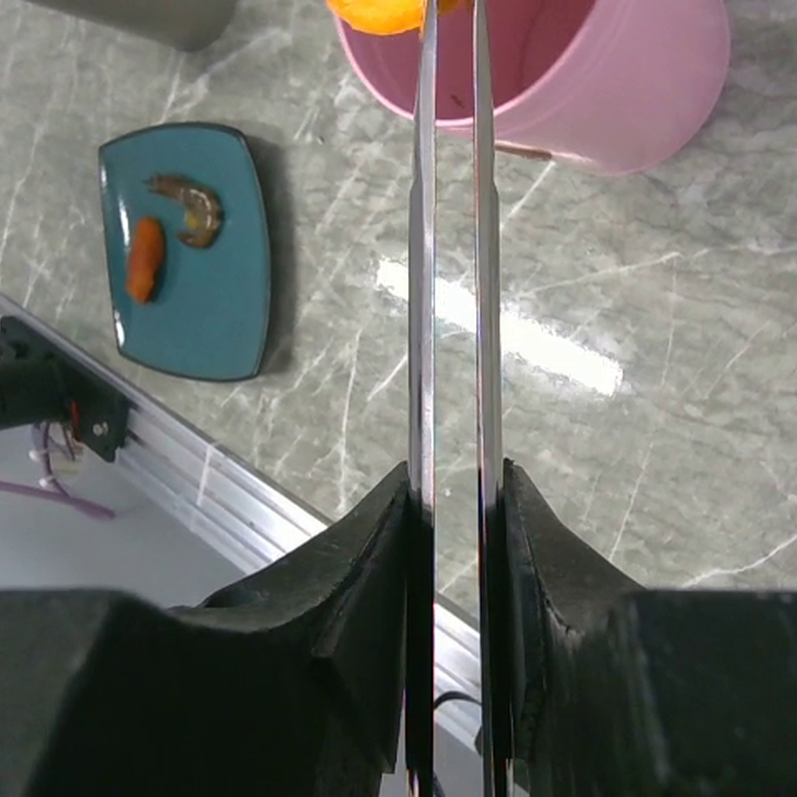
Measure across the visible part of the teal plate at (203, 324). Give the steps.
True size: about 18.7 cm
Opposite edges: (176, 123), (199, 379)
Size in pixels = sqrt((199 - 176)^2 + (379 - 123)^2) = 257 px
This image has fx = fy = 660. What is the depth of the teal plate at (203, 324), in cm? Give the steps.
Distance from the camera = focal length * true size / size in pixels = 660 * 18.7 / 257 = 48.0 cm
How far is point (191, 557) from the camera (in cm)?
58.1
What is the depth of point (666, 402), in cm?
34.9
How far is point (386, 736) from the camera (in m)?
0.104
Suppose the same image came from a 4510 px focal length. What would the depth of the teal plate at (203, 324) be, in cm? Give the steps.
Distance from the camera = focal length * true size / size in pixels = 4510 * 18.7 / 257 = 328.2 cm
